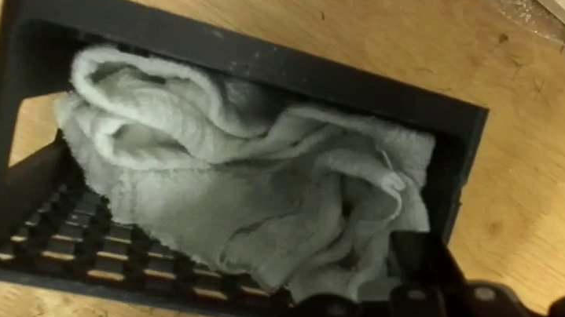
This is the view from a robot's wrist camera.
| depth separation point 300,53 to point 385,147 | 25 mm |
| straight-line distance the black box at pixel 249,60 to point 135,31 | 29 mm |
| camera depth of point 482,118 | 168 mm |
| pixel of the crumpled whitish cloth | 218,204 |
